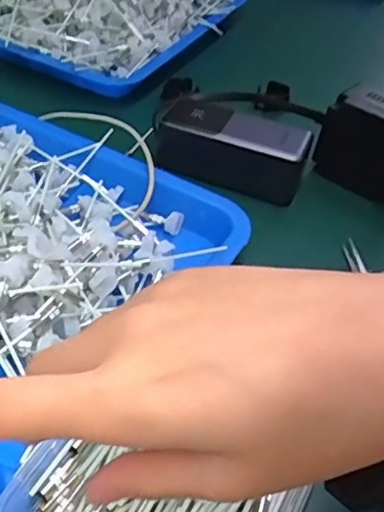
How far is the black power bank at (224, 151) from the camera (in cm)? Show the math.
Edge pixels: (158, 125), (303, 172)
Physical size ≈ 13.8 cm
Apparent size = √((303 − 158)² + (172 − 125)²) = 152 px
Focal length ≈ 570 px
Depth = focal length × physical size ÷ apparent size = 570 × 13.8 ÷ 152 = 51.8 cm
